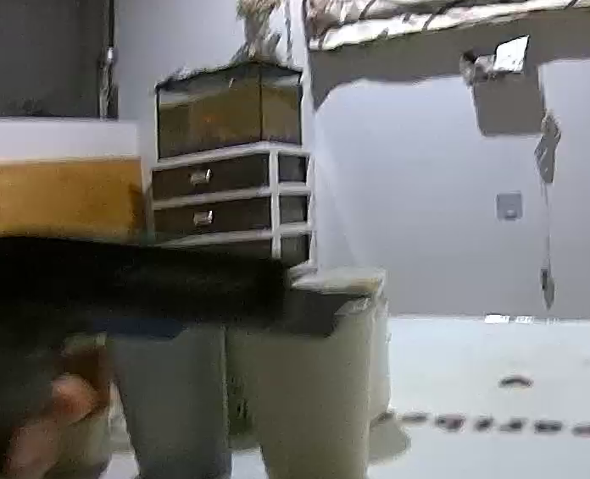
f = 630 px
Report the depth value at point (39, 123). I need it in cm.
Looks like 148.3 centimetres.
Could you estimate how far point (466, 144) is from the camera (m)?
1.307 metres, roughly.
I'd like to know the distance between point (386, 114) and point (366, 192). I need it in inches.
Straight line: 7.3 inches.
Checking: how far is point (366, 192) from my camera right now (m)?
Roughly 1.434 metres from the viewpoint.
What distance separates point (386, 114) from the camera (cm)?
Approximately 139.2 centimetres.
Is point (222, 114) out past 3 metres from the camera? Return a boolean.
False
